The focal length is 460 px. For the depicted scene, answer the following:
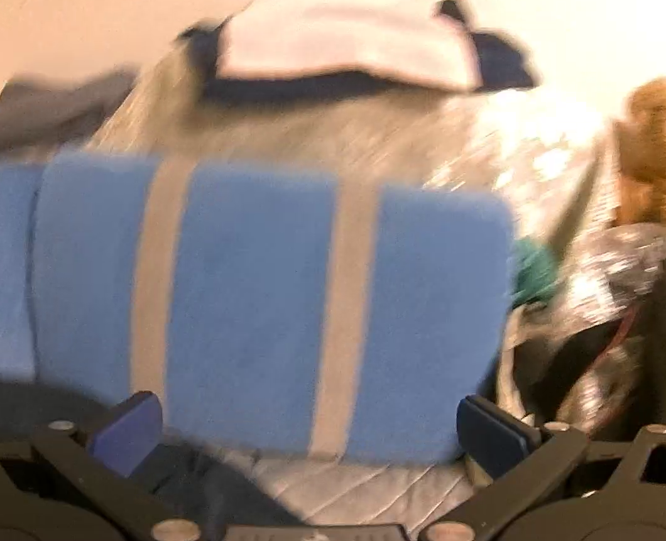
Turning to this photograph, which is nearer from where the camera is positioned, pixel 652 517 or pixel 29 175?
pixel 652 517

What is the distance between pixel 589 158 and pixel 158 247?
568 millimetres

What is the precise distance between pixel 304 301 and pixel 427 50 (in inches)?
12.67

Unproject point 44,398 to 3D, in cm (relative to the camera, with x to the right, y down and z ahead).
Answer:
(-35.4, 15.6, 47.9)

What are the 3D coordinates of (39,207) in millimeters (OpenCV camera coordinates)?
(-356, -79, 482)

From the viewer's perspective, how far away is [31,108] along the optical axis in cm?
57.0

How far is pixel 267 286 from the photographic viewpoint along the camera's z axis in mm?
486

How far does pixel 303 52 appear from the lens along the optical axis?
0.48m

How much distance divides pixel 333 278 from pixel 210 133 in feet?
0.82

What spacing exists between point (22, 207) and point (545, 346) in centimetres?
65.5

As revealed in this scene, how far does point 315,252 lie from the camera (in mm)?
484

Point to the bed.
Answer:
(359,483)

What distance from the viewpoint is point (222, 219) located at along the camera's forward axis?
483 mm

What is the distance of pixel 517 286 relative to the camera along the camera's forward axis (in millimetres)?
535

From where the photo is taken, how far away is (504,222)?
495 millimetres

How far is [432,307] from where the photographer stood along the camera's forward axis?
491mm

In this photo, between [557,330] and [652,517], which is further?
[557,330]

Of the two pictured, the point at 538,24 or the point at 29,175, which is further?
the point at 538,24
